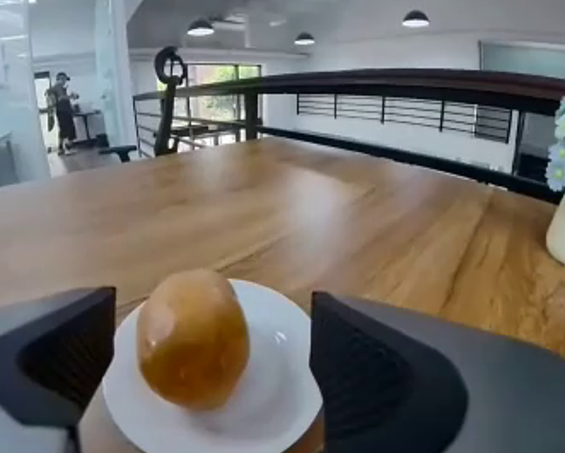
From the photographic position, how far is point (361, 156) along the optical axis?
0.696 meters

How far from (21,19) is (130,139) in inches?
71.00

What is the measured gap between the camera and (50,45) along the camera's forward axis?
76.58 inches

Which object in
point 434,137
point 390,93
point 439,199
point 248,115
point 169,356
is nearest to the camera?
point 169,356

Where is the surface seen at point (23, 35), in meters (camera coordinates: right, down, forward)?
(-2.416, -1.763, 1.182)

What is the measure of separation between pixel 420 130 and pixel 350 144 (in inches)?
218.15

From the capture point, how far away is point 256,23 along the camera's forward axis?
4600mm

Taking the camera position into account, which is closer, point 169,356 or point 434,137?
point 169,356

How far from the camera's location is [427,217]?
395 mm

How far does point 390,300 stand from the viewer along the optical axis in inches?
10.00

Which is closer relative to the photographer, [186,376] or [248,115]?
[186,376]

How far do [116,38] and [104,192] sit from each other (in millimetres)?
2731

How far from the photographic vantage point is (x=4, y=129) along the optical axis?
1433 millimetres

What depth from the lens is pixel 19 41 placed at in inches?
46.81

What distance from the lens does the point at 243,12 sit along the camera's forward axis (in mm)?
4396

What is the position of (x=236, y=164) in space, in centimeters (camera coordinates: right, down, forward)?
(-10.8, -14.7, 60.3)

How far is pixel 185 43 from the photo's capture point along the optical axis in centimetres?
445.7

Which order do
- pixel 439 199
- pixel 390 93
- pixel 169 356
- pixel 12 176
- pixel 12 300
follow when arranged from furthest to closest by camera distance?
pixel 12 176, pixel 390 93, pixel 439 199, pixel 12 300, pixel 169 356

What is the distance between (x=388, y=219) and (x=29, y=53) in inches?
123.23

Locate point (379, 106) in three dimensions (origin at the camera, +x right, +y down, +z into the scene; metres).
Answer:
(2.436, -2.695, 5.784)

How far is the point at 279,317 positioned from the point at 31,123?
2.990m

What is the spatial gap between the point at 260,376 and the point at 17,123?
3.041 meters

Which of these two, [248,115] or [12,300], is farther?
[248,115]
